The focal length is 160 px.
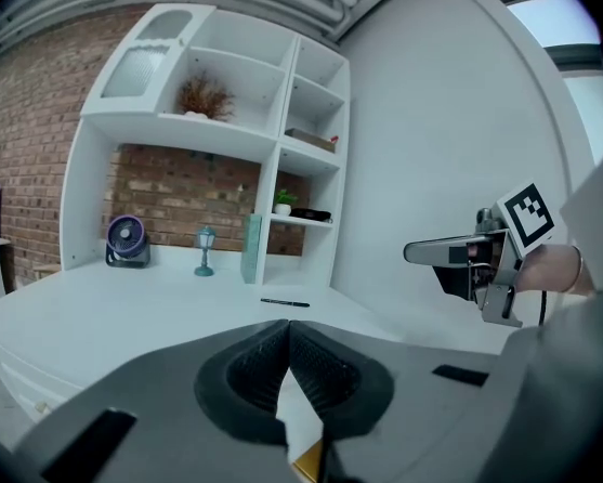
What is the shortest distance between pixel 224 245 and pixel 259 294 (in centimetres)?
38.4

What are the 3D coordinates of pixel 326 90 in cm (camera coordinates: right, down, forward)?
(11.9, -64.3, 55.1)

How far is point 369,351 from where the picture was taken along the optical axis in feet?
0.218

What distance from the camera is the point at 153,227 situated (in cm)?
56.8

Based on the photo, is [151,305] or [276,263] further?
[276,263]

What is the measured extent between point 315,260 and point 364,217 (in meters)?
0.318

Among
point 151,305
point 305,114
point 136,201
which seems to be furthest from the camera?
point 305,114

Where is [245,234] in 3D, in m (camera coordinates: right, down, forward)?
(-0.218, -0.028, 0.610)

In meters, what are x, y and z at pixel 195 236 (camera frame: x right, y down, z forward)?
(-0.491, -0.023, 0.670)

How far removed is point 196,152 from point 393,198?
90.3 cm

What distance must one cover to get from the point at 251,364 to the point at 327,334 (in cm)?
4.5

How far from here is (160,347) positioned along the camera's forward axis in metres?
0.183

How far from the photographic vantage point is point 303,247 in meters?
0.825

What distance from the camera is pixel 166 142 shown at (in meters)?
0.465

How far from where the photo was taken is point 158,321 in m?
0.239

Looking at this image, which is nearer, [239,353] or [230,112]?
[239,353]

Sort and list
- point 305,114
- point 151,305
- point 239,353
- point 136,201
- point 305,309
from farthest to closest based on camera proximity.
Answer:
point 305,114 → point 136,201 → point 305,309 → point 151,305 → point 239,353

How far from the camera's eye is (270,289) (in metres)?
0.531

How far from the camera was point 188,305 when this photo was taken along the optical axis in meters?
0.326

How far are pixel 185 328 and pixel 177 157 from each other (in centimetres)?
73.0

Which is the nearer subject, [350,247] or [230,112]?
[230,112]

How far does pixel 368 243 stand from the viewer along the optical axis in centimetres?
73.8

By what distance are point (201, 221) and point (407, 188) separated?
899 millimetres
